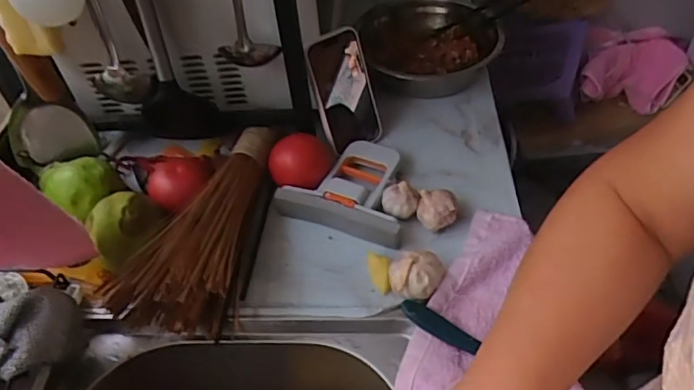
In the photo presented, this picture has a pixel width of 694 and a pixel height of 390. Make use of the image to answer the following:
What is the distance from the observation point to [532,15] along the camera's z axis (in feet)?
3.58

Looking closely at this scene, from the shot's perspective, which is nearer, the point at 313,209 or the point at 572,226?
the point at 572,226

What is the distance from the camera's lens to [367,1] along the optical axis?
1049 mm

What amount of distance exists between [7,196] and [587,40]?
106.5 centimetres

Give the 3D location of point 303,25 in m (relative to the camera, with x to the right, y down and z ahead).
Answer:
(-0.047, -0.183, 0.582)

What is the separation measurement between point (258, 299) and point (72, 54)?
352mm

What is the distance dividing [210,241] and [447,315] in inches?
9.31

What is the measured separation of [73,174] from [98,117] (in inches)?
4.74

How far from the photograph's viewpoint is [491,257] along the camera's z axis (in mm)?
551

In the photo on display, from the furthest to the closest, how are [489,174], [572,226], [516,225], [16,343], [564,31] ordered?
[564,31] → [489,174] → [516,225] → [16,343] → [572,226]

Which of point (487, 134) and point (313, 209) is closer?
point (313, 209)

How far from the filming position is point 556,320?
0.965 feet

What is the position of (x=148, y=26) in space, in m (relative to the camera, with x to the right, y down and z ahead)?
(-0.199, -0.169, 0.542)

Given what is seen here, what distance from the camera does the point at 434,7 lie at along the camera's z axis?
2.556 feet

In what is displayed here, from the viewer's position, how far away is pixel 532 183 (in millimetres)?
1216

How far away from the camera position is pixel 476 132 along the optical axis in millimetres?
688

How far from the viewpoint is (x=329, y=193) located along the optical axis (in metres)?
0.59

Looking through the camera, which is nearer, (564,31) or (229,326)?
(229,326)

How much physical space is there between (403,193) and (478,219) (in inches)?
3.43

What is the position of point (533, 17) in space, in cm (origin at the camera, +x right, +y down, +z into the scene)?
(38.1, -36.3, 109.9)

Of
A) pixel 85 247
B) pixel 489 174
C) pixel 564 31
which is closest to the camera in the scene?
pixel 85 247

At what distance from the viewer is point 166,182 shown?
60.3 centimetres

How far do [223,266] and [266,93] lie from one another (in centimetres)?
25.6
